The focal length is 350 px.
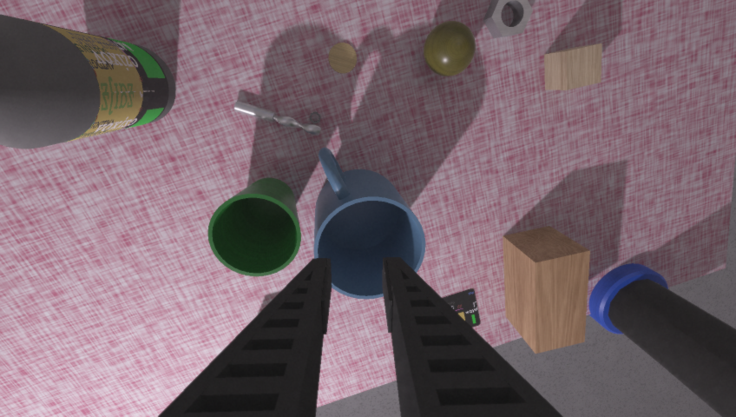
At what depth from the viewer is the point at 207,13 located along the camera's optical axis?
0.931 ft

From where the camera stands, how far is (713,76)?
1.177 ft

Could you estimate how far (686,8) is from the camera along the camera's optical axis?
332 millimetres

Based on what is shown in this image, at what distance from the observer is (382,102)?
1.065 feet

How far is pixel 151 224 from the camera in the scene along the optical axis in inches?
13.15

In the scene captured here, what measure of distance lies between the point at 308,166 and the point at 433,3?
180 mm

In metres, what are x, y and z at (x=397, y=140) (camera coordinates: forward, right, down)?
(0.338, 0.028, -0.066)

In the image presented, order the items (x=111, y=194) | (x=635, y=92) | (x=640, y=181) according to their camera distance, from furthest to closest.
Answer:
(x=640, y=181), (x=635, y=92), (x=111, y=194)

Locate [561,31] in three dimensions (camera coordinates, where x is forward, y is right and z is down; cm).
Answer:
(32.4, 18.0, -16.3)

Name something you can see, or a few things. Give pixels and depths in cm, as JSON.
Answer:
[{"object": "coin", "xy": [342, 57], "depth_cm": 30.6}, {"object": "cup", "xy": [257, 229], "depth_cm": 32.6}, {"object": "nut", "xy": [312, 120], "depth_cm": 31.7}, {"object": "ball", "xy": [450, 48], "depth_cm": 27.7}, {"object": "mug", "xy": [363, 228], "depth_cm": 35.9}, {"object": "bottle", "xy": [75, 84], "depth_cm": 17.6}]

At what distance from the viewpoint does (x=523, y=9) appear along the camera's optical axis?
0.298 metres

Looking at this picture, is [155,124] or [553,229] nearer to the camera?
[155,124]

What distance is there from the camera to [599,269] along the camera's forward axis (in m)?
0.421

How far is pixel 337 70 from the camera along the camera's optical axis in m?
0.309

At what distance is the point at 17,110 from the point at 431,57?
0.260 m

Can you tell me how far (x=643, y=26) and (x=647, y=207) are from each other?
193 millimetres

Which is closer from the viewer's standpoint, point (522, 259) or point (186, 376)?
point (522, 259)

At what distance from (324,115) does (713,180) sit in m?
0.445
